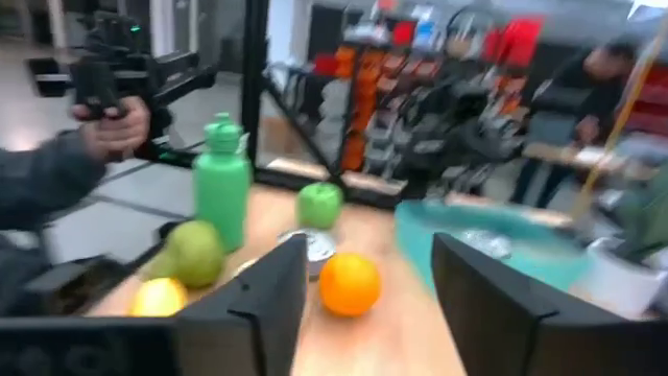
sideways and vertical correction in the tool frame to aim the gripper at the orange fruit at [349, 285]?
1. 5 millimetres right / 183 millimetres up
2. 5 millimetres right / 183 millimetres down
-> 2
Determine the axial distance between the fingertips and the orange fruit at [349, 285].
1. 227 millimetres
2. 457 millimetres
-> 1
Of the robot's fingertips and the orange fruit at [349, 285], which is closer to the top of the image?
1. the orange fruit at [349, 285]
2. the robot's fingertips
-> 2
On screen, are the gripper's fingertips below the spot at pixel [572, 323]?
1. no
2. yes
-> 1
